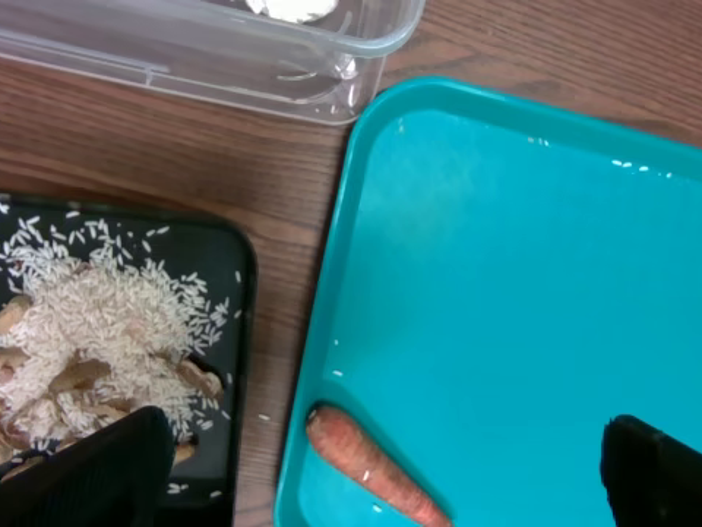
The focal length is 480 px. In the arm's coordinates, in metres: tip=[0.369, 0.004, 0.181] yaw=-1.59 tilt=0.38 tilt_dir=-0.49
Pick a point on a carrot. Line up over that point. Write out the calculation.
Carrot: at (344, 445)
Going straight down, the gripper lands at: (332, 286)
Error right in the image ≈ 0.005 m
Error up in the image ≈ -0.086 m
Image right, in the arm's axes = (cos(yaw), sin(yaw)) = (cos(-1.59), sin(-1.59)) = (-0.019, -1.000)
Image up, in the arm's axes = (-sin(yaw), cos(yaw)) = (1.000, -0.019)
Move = error right · image right + error up · image up = 0.005 · (-0.019, -1.000) + (-0.086) · (1.000, -0.019) = (-0.086, -0.003) m
New position = tip + move = (0.369, 0.004) + (-0.086, -0.003) = (0.283, 0.001) m
Distance to move = √((-0.086)² + (-0.003)²) = 0.086 m
Lined up to begin with (within 0.02 m)? 0.086 ≥ 0.02, so no
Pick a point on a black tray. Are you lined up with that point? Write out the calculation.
Black tray: at (204, 248)
Going straight down, the gripper lands at: (332, 286)
Error right in the image ≈ -0.069 m
Error up in the image ≈ 0.022 m
Image right, in the arm's axes = (cos(yaw), sin(yaw)) = (cos(-1.59), sin(-1.59)) = (-0.019, -1.000)
Image up, in the arm's axes = (-sin(yaw), cos(yaw)) = (1.000, -0.019)
Move = error right · image right + error up · image up = -0.069 · (-0.019, -1.000) + 0.022 · (1.000, -0.019) = (0.023, 0.069) m
New position = tip + move = (0.369, 0.004) + (0.023, 0.069) = (0.392, 0.073) m
Distance to move = √(0.023² + 0.069²) = 0.073 m
Lined up (within 0.02 m)? 0.073 ≥ 0.02, so no
